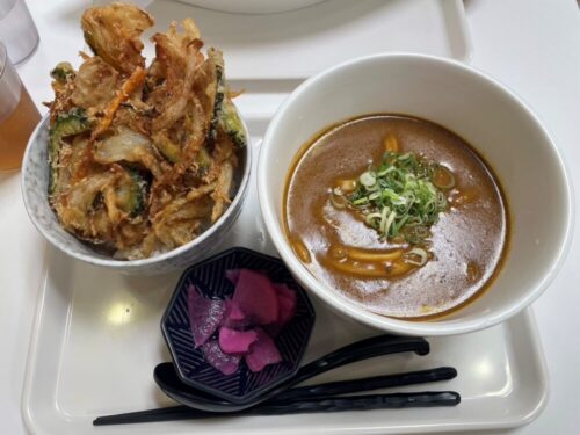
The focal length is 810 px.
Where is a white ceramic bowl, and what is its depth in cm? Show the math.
Pixel: (471, 123)
Edge pixels: (295, 91), (568, 244)
Size in the image = sqrt((568 - 295)^2 + (244 - 91)^2) = 313 px
Actual size ≈ 18.6 cm
Depth = focal length * actual size / size in the image = 810 * 18.6 / 313 = 48.1 cm
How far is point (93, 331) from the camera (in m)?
0.511
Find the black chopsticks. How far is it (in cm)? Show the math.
Pixel: (319, 398)
Edge pixels: (93, 422), (458, 394)
Size in the image = sqrt((458 - 93)^2 + (422 - 394)^2) = 366 px
Actual size ≈ 21.6 cm
Depth = focal length * actual size / size in the image = 810 * 21.6 / 366 = 47.8 cm
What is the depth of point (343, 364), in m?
0.491
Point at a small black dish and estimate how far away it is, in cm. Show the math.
Pixel: (223, 290)
Edge pixels: (230, 249), (238, 403)
Size in the image = sqrt((238 - 230)^2 + (403 - 249)^2) = 154 px
Actual size ≈ 9.1 cm
Depth = focal length * actual size / size in the image = 810 * 9.1 / 154 = 47.9 cm
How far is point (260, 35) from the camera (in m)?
0.622
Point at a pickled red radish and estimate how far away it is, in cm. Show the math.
Pixel: (203, 316)
Edge pixels: (194, 285), (205, 341)
Size in the image = sqrt((205 - 194)^2 + (341 - 285)^2) = 57 px
Actual size ≈ 3.4 cm
Depth = focal length * actual size / size in the image = 810 * 3.4 / 57 = 48.3 cm
